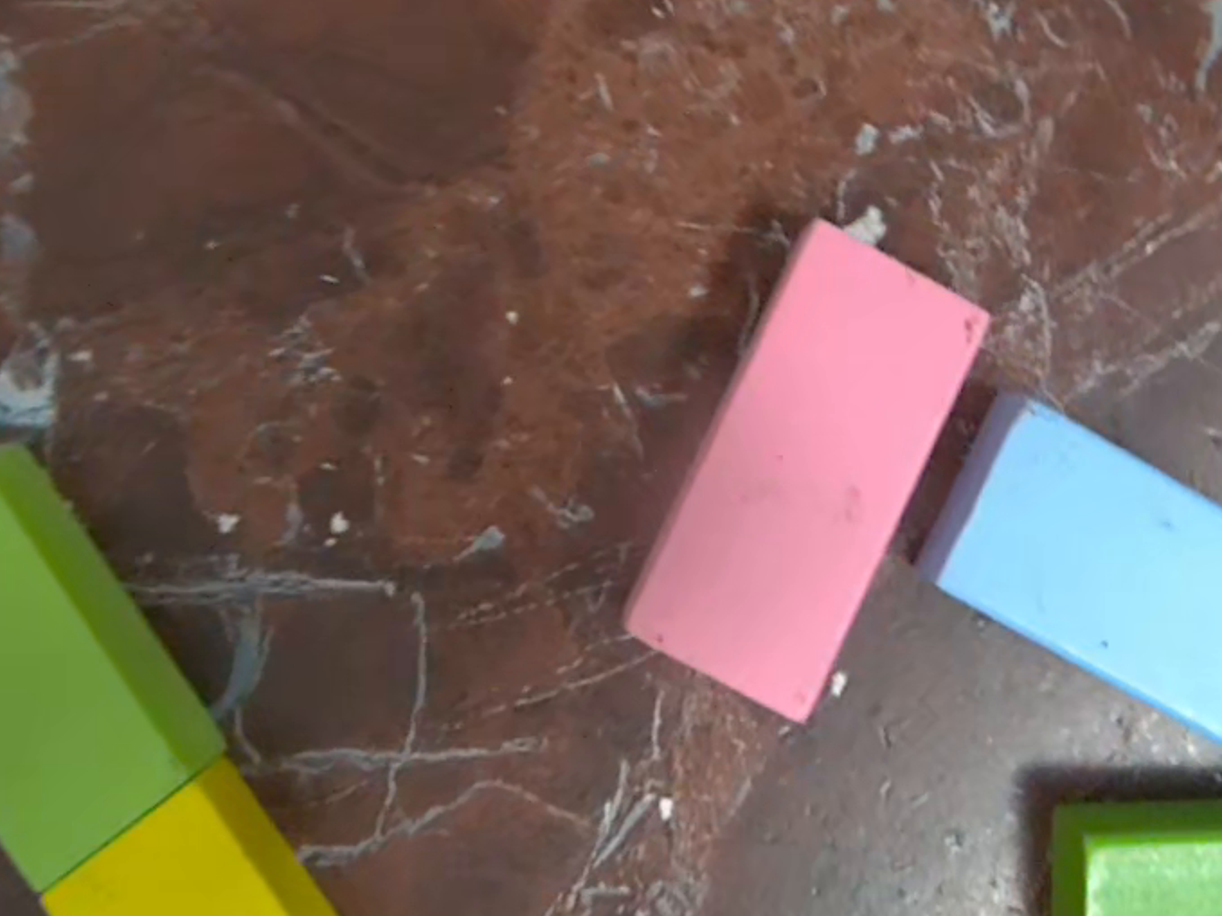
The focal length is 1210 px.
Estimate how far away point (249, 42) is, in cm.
17.6
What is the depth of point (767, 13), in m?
0.18
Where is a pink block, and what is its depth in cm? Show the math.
Pixel: (855, 359)
Endpoints: (710, 675), (903, 267)
Apparent size = √((903 - 710)² + (675 - 267)²) = 451 px
True size ≈ 5.9 cm
Distance = focal length × true size / apparent size = 1210 × 5.9 / 451 = 15.8 cm
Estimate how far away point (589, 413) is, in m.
0.18
